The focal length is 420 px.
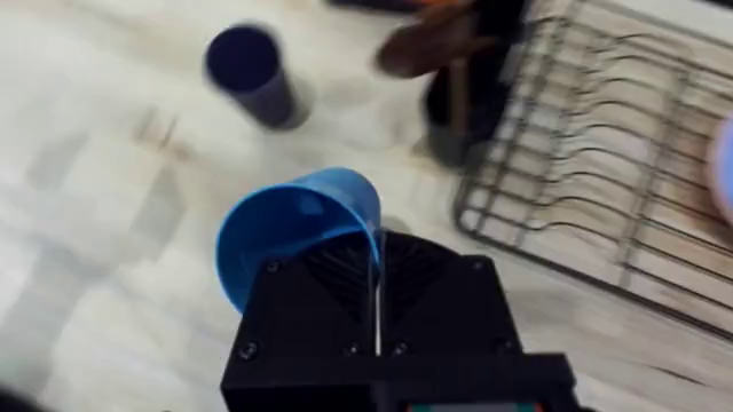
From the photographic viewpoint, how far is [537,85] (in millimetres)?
479

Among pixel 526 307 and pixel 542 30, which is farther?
pixel 542 30

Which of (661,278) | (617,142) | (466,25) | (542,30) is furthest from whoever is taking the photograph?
(542,30)

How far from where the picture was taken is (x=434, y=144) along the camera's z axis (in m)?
0.404

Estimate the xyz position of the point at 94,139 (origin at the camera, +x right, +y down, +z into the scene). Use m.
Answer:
(-0.332, -0.073, 0.502)

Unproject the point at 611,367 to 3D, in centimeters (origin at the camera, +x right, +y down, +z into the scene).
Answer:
(23.9, 16.8, 41.8)

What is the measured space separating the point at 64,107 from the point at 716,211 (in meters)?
0.752

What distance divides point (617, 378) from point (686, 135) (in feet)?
0.887

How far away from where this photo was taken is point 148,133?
49.9 centimetres

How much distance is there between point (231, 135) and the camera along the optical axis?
1.617 ft

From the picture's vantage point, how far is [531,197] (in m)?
0.456

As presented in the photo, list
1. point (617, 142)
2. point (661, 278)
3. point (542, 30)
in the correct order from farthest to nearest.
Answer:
point (542, 30), point (617, 142), point (661, 278)

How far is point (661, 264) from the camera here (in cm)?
43.2

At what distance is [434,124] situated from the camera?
351 mm

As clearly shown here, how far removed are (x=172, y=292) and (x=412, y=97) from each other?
13.68 inches

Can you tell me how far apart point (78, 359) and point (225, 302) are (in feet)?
0.547

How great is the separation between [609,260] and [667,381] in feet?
0.414

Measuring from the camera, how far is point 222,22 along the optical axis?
1.722 ft

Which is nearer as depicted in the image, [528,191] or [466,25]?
[466,25]

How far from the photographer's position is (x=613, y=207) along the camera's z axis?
1.470 ft

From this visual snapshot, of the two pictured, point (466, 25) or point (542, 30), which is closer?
point (466, 25)

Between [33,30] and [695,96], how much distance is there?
80.4 cm

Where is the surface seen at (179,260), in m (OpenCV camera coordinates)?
(-0.213, 0.067, 0.465)
